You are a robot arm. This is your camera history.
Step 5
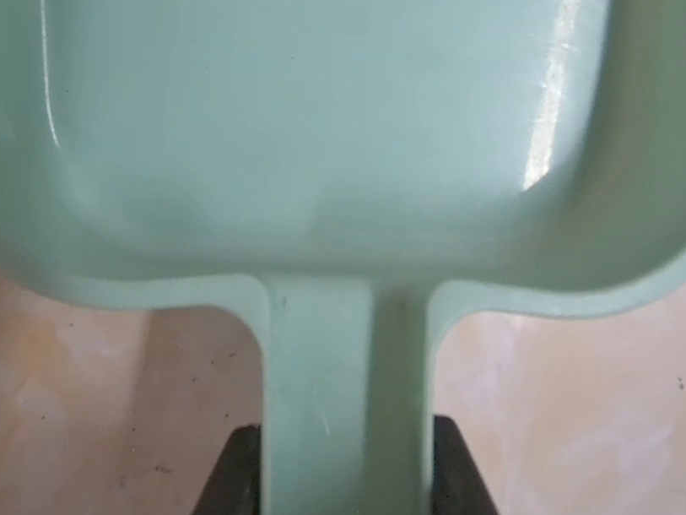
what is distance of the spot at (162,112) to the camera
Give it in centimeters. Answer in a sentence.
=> From the viewpoint of this photo, the spot at (162,112) is 11.6 centimetres away.
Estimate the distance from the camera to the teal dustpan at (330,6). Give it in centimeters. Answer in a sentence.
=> The teal dustpan at (330,6) is at a depth of 11.2 centimetres.
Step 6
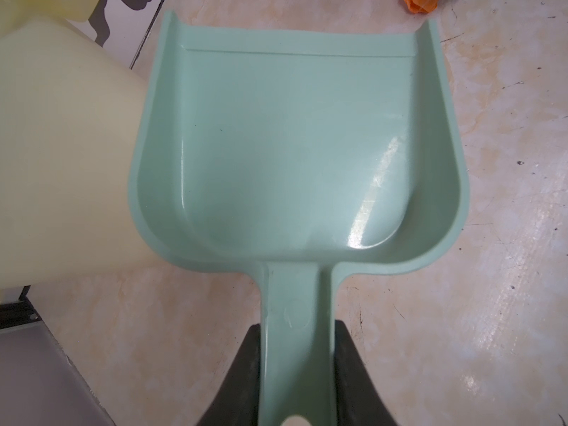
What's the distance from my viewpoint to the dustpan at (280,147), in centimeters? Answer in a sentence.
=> From where the picture was taken, the dustpan at (280,147) is about 12.6 centimetres away.
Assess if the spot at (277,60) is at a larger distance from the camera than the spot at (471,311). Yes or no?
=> no
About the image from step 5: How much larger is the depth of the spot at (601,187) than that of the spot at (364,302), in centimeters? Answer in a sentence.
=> Subtracting the depth of the spot at (364,302) from that of the spot at (601,187) gives 3.0 centimetres.
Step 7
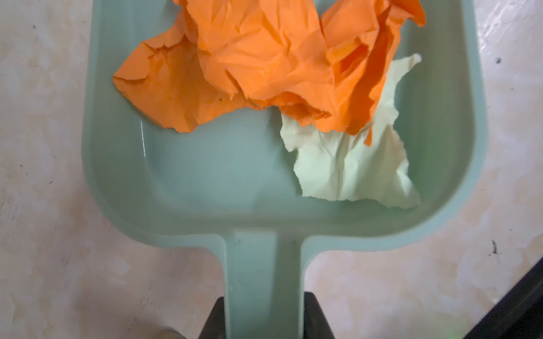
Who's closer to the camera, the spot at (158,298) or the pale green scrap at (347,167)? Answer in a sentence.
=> Of the spot at (158,298) and the pale green scrap at (347,167), the lower depth value goes to the pale green scrap at (347,167).
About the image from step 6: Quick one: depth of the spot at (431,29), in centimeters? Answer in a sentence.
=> Seen from the camera, the spot at (431,29) lies at a depth of 12.0 centimetres.
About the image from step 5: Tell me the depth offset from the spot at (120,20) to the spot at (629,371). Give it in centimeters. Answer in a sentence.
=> The spot at (629,371) is farther from the camera than the spot at (120,20) by 3.2 centimetres.
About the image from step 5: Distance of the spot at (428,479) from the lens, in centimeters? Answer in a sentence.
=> The spot at (428,479) appears at a camera distance of 8.5 centimetres.
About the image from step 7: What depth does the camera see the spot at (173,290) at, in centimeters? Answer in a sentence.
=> The distance between the camera and the spot at (173,290) comes out to 16.7 centimetres.
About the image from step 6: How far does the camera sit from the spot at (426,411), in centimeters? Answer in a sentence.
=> The distance between the camera and the spot at (426,411) comes out to 21.9 centimetres.
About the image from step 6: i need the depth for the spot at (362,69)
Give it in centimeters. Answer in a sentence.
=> Measured from the camera, the spot at (362,69) is 12.8 centimetres away.
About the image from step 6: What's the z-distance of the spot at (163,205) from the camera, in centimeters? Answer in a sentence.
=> Seen from the camera, the spot at (163,205) lies at a depth of 11.1 centimetres.
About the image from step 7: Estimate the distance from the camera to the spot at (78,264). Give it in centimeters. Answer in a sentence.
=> The camera sees the spot at (78,264) at a depth of 17.0 centimetres.
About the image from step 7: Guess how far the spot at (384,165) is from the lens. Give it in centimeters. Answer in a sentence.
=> In camera coordinates, the spot at (384,165) has a depth of 10.2 centimetres.
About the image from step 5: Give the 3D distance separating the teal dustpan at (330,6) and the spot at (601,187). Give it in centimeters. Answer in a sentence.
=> The distance from the teal dustpan at (330,6) to the spot at (601,187) is 6.6 centimetres.
